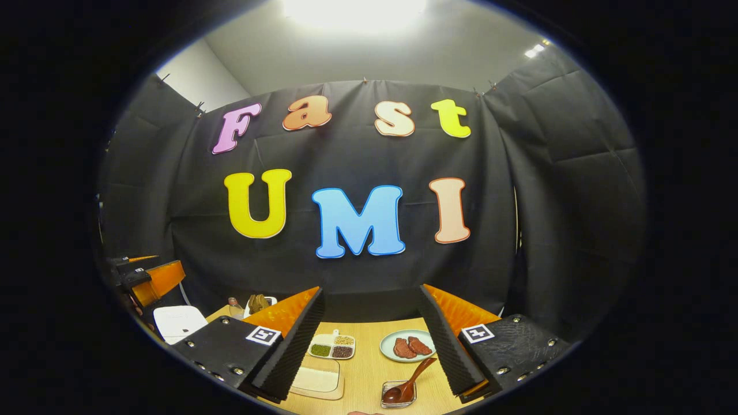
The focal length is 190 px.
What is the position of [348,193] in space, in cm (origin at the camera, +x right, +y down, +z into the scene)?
(-8.8, -8.1, 74.7)

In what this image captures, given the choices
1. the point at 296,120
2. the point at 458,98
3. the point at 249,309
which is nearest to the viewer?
the point at 249,309

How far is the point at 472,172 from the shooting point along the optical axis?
2.593ft

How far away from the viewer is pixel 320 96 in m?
0.801

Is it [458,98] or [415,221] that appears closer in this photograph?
[415,221]

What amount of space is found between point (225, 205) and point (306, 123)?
58.5 cm

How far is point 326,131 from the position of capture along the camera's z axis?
2.552ft

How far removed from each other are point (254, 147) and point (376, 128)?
0.594 meters

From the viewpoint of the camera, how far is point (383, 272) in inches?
28.10

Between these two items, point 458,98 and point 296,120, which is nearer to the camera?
point 296,120

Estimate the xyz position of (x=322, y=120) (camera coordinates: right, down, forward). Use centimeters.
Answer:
(-23.5, -49.7, 78.1)

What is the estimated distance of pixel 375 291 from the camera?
70.1 cm

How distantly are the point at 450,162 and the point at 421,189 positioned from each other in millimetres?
230

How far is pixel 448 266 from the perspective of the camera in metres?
0.726

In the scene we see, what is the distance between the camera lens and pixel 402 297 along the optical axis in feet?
2.303

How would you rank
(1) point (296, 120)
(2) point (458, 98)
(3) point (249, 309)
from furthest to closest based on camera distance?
(2) point (458, 98) → (1) point (296, 120) → (3) point (249, 309)

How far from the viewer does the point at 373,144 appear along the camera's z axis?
0.784m

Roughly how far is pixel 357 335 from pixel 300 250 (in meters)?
0.463

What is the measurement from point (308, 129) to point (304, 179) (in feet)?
0.943

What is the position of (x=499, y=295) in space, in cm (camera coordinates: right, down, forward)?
(67.1, 49.8, 68.8)

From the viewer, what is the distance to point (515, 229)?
2.361 feet

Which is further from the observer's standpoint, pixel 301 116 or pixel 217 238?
pixel 301 116

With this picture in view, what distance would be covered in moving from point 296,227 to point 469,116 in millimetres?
1164
